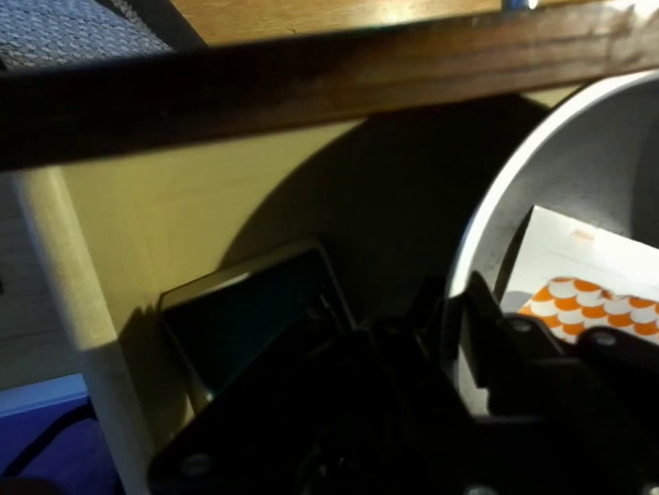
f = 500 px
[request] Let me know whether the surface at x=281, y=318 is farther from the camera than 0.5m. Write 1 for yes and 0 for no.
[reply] 0
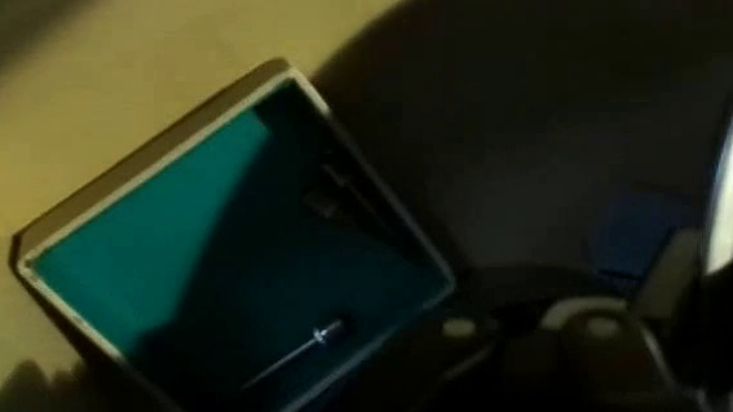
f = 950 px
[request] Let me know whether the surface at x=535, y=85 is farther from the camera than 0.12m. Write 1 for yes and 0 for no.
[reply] 1
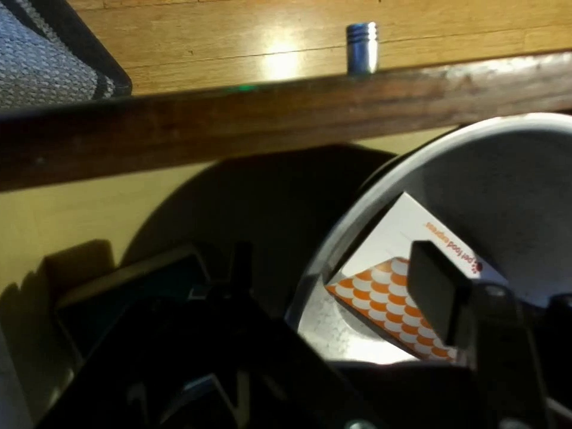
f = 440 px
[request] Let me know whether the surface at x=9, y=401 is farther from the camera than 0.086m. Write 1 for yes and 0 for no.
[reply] 1
